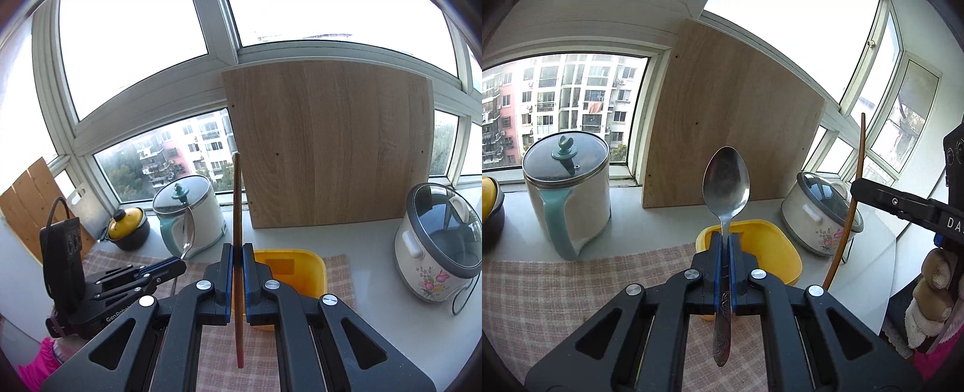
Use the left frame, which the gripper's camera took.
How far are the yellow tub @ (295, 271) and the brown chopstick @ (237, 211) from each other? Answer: Estimated: 8.6 inches.
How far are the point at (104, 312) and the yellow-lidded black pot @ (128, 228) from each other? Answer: Estimated: 18.6 inches.
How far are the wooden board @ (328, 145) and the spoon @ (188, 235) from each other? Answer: Estimated: 15.2 inches.
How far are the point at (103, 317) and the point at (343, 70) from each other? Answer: Estimated: 20.3 inches.
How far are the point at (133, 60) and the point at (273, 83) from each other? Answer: Estimated: 16.1 inches.
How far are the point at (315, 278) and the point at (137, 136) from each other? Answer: Estimated: 25.9 inches.
